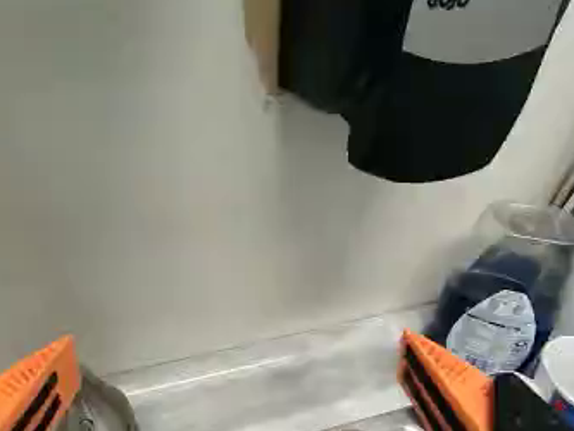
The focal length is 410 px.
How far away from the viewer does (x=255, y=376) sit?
385mm

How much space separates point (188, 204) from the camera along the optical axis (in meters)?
0.292

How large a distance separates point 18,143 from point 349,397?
39.8 centimetres

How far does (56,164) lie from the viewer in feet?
0.792

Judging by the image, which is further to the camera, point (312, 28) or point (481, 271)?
point (481, 271)

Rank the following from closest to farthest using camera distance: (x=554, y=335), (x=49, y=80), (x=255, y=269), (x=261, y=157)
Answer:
(x=49, y=80), (x=261, y=157), (x=255, y=269), (x=554, y=335)

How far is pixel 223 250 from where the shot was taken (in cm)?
32.4

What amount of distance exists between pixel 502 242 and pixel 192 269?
24.8 cm

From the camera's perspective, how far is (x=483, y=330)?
14.85 inches

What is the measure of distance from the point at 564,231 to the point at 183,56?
0.302m

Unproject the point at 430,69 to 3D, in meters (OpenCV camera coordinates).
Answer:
(0.062, -0.063, 0.196)

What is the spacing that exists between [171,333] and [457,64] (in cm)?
29.0

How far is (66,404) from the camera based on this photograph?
0.167 m

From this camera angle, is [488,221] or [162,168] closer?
[162,168]

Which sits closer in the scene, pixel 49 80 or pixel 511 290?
pixel 49 80

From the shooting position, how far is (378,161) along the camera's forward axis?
0.220m

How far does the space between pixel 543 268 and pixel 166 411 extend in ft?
1.120

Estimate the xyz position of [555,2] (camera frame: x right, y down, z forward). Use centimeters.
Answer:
(11.7, -9.3, 20.4)

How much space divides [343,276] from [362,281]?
25 millimetres

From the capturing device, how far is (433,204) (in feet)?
1.252

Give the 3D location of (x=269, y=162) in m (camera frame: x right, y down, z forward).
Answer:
(-0.013, -0.037, 0.299)

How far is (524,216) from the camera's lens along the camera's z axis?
1.146 ft

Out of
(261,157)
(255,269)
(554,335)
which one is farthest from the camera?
(554,335)
